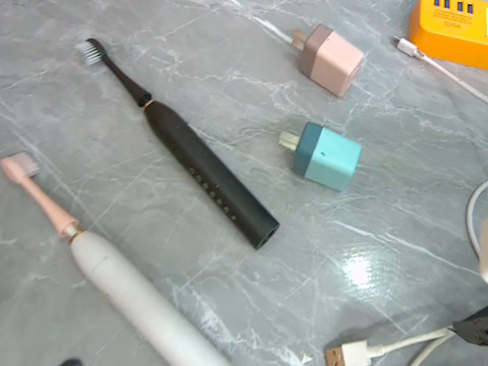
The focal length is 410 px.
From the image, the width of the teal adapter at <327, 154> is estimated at 3.9 cm.
